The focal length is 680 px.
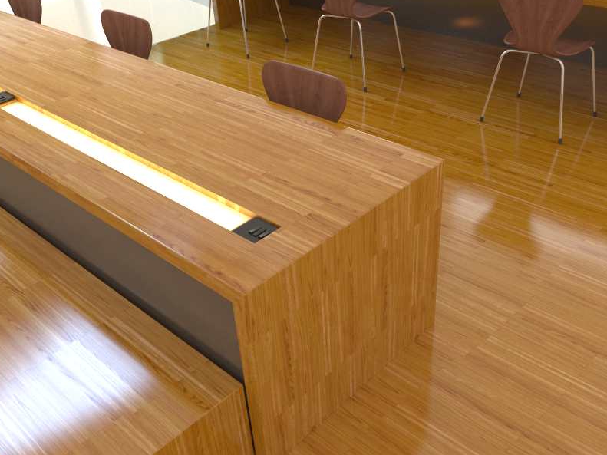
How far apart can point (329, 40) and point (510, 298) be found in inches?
109

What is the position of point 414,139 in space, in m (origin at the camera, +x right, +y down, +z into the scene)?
(0.54, -0.43, 3.33)

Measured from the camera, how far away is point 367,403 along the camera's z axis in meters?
1.98

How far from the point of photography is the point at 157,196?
1834 millimetres

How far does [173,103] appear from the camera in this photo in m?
2.35

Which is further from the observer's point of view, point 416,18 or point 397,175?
point 416,18

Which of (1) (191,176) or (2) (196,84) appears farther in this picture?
(2) (196,84)

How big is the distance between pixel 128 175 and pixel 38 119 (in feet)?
2.01

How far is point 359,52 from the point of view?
437 cm

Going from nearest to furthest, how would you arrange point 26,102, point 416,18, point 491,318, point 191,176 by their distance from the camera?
point 191,176 < point 491,318 < point 26,102 < point 416,18

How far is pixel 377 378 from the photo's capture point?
80.8 inches

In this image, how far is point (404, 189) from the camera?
1.80 metres

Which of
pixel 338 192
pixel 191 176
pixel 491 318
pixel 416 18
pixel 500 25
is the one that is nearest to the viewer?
pixel 338 192

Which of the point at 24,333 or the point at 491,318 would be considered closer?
the point at 24,333

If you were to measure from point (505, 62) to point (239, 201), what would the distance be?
110 inches

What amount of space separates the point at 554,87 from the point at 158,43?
2.66 metres

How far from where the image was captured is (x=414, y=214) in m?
1.89

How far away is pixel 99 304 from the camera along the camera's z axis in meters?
1.96

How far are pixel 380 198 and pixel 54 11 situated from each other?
10.7 ft

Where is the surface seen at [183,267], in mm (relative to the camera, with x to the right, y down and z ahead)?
(-286, 95, 1615)

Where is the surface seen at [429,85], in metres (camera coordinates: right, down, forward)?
(0.70, -0.80, 3.85)

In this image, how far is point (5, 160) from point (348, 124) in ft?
5.88

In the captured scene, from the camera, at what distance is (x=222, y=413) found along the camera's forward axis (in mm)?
1648
